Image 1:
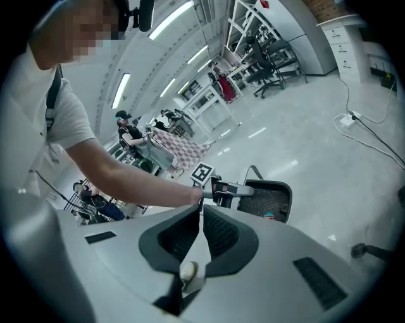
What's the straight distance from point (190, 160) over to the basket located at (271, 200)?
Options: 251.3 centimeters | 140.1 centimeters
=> 140.1 centimeters
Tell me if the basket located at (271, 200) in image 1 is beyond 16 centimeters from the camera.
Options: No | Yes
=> Yes
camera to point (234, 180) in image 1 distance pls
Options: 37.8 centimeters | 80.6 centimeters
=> 80.6 centimeters
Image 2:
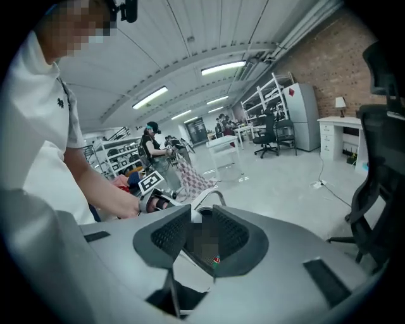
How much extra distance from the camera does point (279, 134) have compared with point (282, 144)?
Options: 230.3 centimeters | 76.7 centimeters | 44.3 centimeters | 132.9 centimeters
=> 44.3 centimeters
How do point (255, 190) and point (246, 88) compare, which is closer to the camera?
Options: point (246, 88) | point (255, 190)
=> point (255, 190)
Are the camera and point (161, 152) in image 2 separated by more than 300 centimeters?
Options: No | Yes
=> No
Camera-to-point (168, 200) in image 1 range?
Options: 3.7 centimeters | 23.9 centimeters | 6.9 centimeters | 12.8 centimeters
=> 23.9 centimeters
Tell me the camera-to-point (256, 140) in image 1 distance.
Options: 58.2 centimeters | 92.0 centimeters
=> 92.0 centimeters
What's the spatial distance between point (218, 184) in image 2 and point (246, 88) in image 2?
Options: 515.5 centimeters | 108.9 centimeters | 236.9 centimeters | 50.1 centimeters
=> 515.5 centimeters
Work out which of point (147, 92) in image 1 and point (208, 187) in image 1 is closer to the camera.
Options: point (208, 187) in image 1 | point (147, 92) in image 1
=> point (208, 187) in image 1
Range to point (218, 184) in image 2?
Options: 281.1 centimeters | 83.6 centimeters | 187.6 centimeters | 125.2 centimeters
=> 187.6 centimeters
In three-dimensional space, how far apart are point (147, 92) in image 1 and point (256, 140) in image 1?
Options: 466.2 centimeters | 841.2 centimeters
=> 466.2 centimeters
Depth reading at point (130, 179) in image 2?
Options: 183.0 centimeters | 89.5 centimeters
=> 183.0 centimeters
